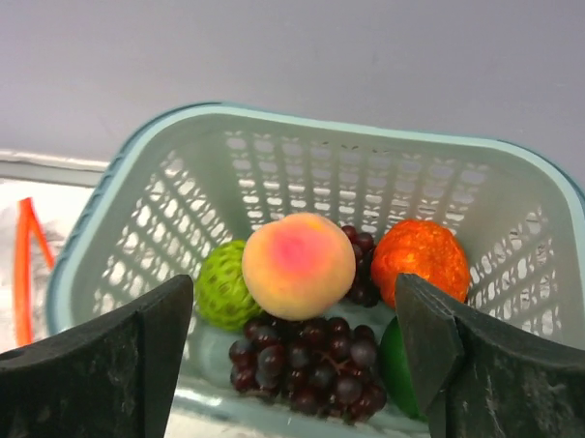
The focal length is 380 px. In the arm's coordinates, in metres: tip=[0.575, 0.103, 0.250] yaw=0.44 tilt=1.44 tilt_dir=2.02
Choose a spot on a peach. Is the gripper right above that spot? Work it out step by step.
Peach: pixel (300, 265)
Spot straight below the gripper: (311, 369)
Error right in the picture ≈ -0.004 m
Error up in the picture ≈ 0.056 m
Picture right, in the arm's axes = (cos(yaw), sin(yaw)) = (cos(0.44), sin(0.44)) = (0.905, 0.426)
Picture up, in the arm's axes = (-sin(yaw), cos(yaw)) = (-0.426, 0.905)
Move = error right * picture right + error up * picture up = -0.004 * (0.905, 0.426) + 0.056 * (-0.426, 0.905) = (-0.027, 0.049) m
New position = tip + move = (0.575, 0.103) + (-0.027, 0.049) = (0.548, 0.152) m
Distance to move = sqrt((-0.027)^2 + 0.049^2) = 0.056 m
Lined up (within 0.02 m)? 0.056 >= 0.02, so no
